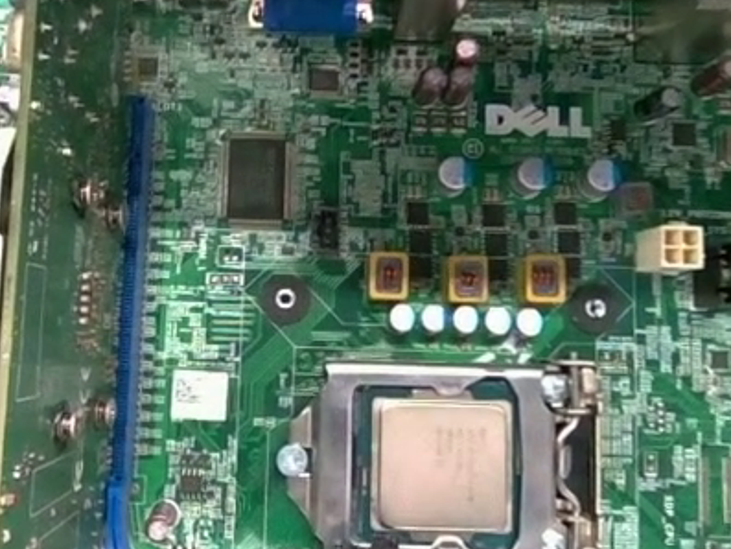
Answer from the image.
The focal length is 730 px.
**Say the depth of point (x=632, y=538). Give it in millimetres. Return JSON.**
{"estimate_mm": 178}

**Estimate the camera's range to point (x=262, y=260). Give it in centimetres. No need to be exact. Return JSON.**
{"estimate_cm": 18}

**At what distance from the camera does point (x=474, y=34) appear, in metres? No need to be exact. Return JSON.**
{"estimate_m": 0.19}

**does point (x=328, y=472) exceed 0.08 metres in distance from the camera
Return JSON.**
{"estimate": true}

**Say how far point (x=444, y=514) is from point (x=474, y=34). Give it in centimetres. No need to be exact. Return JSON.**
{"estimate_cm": 12}

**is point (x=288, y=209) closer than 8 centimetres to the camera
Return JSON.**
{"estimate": false}

